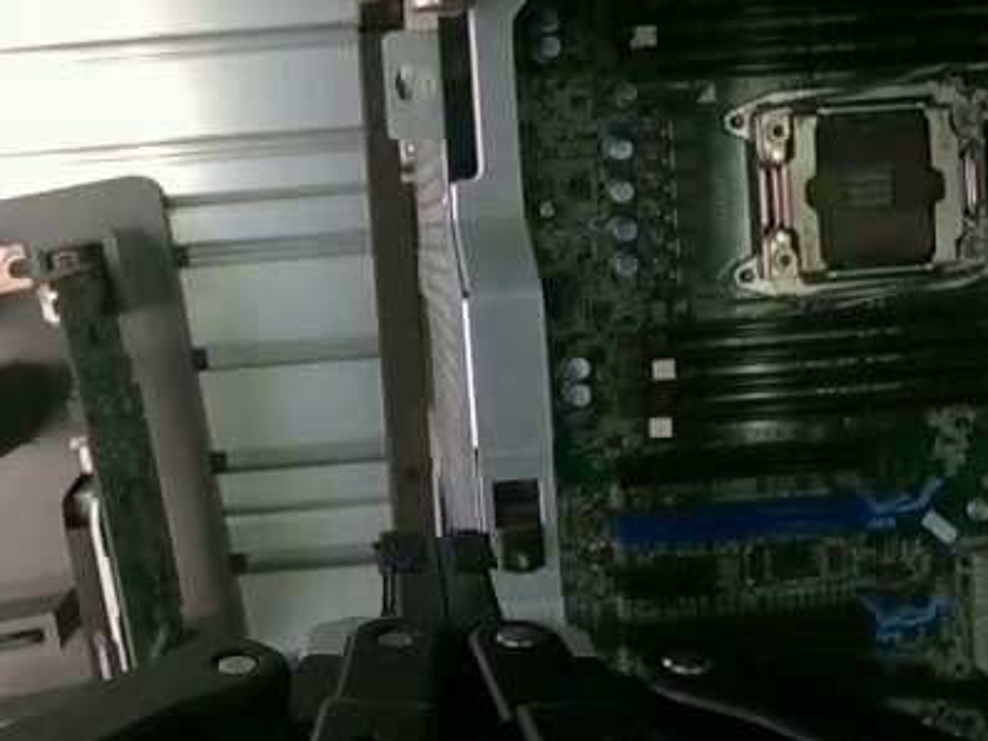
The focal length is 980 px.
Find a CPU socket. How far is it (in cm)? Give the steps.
Pixel: (867, 187)
Edge pixels: (752, 198), (983, 183)
Span in pixels = √((983 − 752)² + (198 − 183)²) = 231 px
Real span ≈ 8.5 cm
Depth = focal length × real span / span in pixels = 980 × 8.5 / 231 = 36.1 cm
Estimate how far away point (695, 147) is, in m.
0.35
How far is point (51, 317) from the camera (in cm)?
28.9
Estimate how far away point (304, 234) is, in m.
0.37
